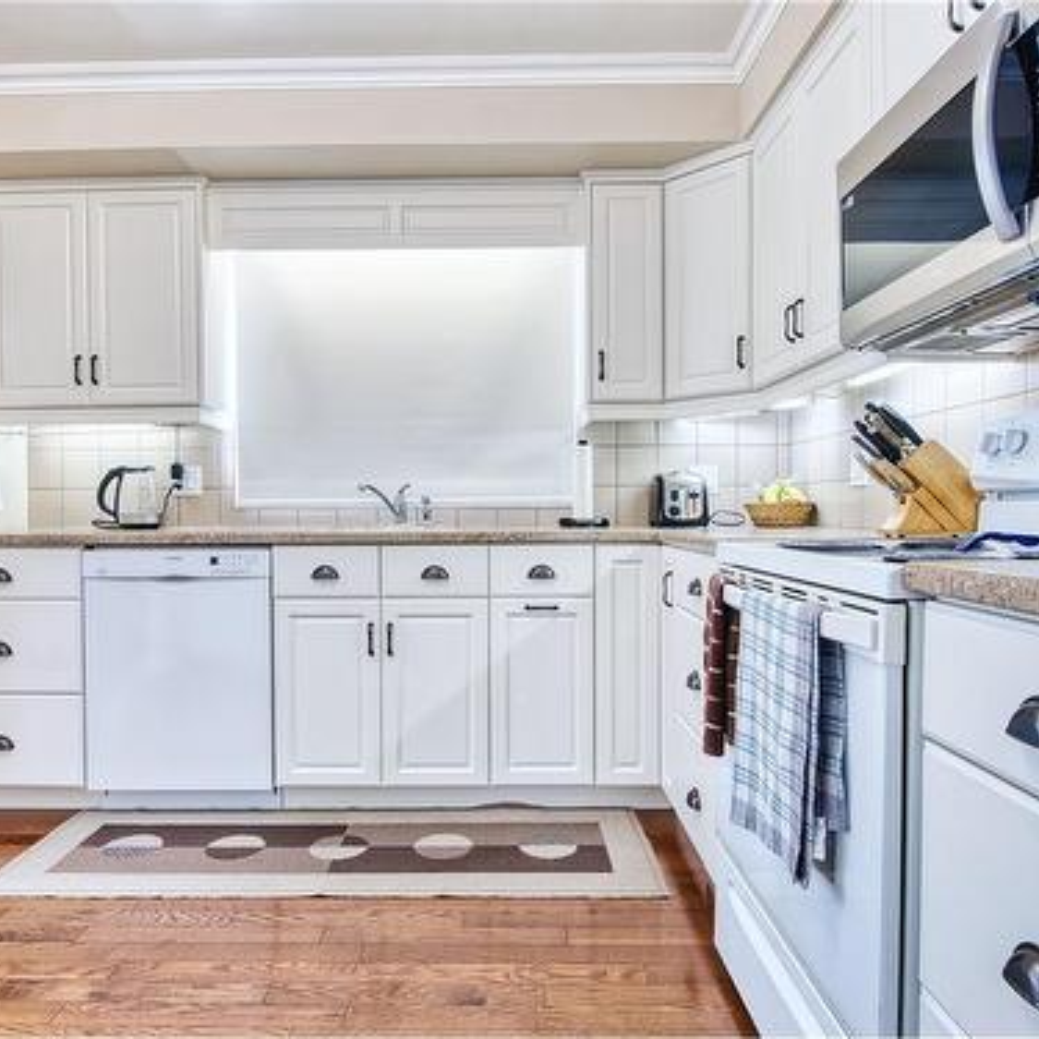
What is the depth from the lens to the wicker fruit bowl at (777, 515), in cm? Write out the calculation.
Edges: (747, 515), (817, 513)
True size parallel to the image plane ≈ 23.5 cm
Size in pixels = √((817 − 747)² + (515 − 513)²) = 70 px
Focal length ≈ 850 px
Depth = focal length × true size ÷ size in pixels = 850 × 23.5 ÷ 70 = 285.4 cm
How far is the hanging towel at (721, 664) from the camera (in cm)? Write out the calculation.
Edges: (722, 573), (720, 757)
True size parallel to the image plane ≈ 36.7 cm
Size in pixels = √((722 − 720)² + (757 − 573)²) = 184 px
Depth = focal length × true size ÷ size in pixels = 850 × 36.7 ÷ 184 = 169.5 cm
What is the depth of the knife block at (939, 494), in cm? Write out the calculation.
Edges: (933, 439), (933, 536)
True size parallel to the image plane ≈ 20.6 cm
Size in pixels = 536 − 439 = 97 px
Depth = focal length × true size ÷ size in pixels = 850 × 20.6 ÷ 97 = 180.5 cm
